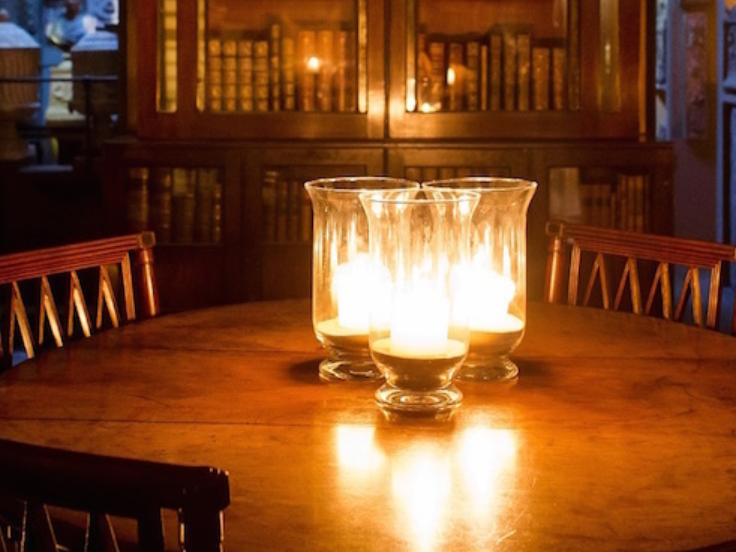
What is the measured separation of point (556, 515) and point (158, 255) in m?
3.14

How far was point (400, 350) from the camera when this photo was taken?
153 cm

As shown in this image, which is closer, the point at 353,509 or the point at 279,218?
the point at 353,509

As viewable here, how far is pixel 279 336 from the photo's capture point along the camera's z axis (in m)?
2.05

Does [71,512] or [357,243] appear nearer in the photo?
[71,512]

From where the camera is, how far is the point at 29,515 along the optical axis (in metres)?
0.91

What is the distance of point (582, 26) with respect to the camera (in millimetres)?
4162

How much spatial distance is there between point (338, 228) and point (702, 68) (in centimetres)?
593

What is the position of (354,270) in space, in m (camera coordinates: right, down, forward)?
(-0.02, -0.01, 1.72)

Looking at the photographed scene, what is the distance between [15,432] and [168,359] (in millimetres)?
404

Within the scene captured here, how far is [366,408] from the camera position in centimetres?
158

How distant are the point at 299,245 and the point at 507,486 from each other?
2.95 meters

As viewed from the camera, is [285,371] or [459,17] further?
[459,17]

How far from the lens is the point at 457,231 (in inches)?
61.1

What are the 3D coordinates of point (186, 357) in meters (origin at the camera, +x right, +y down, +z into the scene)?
(-0.25, 0.11, 1.89)

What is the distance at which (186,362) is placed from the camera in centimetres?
186

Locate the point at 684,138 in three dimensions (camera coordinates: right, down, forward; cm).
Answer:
(176, -76, 743)

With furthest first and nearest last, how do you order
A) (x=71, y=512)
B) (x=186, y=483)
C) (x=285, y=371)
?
(x=285, y=371) > (x=71, y=512) > (x=186, y=483)

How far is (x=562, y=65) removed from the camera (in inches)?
165

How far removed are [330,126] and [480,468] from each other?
2953mm

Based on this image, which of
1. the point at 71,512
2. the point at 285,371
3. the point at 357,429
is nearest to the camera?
the point at 71,512

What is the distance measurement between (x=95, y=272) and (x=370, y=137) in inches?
65.0

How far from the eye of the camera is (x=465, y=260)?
5.41 feet
